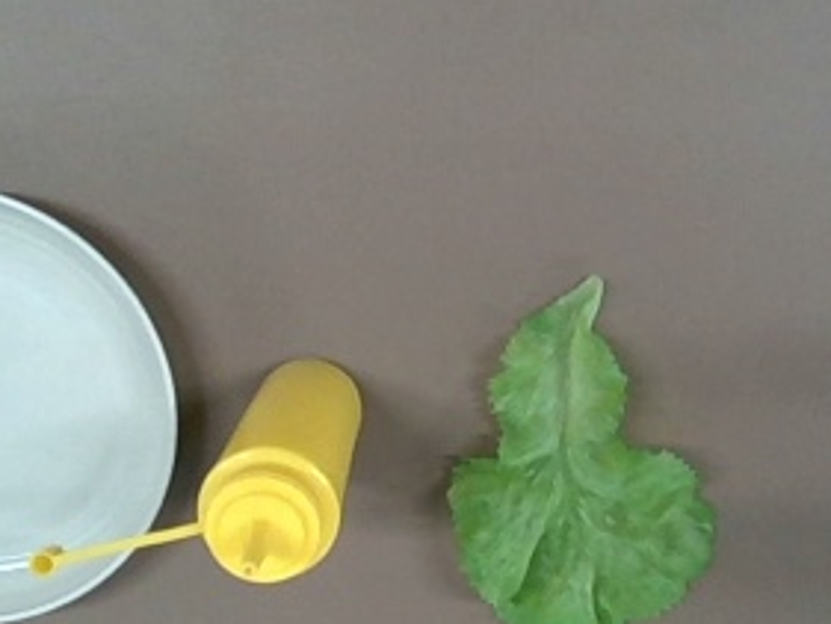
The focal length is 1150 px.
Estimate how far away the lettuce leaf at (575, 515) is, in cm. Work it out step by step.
Physical size ≈ 13.6 cm
Opposite edges: (501, 364), (628, 621)
Size in the image = √((628 − 501)² + (621 − 364)²) = 287 px
Depth = focal length × physical size ÷ size in the image = 1150 × 13.6 ÷ 287 = 54.5 cm
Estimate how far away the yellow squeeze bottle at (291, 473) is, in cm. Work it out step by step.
Physical size ≈ 4.4 cm
Opposite edges: (232, 439), (342, 503)
Size in the image = √((342 − 232)² + (503 − 439)²) = 127 px
Depth = focal length × physical size ÷ size in the image = 1150 × 4.4 ÷ 127 = 39.8 cm
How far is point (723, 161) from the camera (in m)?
0.496
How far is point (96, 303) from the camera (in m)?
0.501
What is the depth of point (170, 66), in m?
0.486
